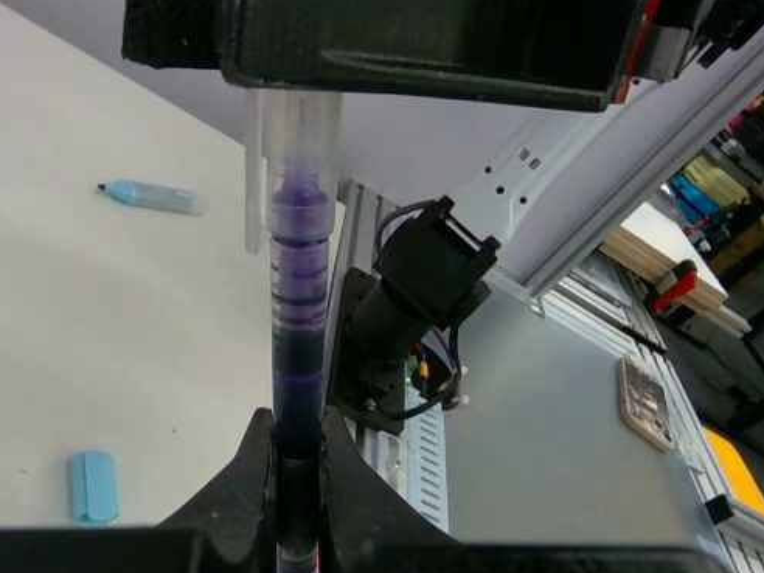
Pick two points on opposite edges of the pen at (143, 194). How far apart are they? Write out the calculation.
Real size ~ 10.1 cm
Endpoints: (98, 187), (206, 206)
Size in pixels = sqrt((206 - 98)**2 + (206 - 187)**2) = 110 px
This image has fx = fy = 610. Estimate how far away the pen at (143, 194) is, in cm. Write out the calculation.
Depth = focal length * real size / size in pixels = 610 * 10.1 / 110 = 56.0 cm
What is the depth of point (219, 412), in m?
0.429
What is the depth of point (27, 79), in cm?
57.3
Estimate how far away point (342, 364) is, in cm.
51.3
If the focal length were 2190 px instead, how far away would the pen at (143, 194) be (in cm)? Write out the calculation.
Depth = focal length * real size / size in pixels = 2190 * 10.1 / 110 = 201.1 cm
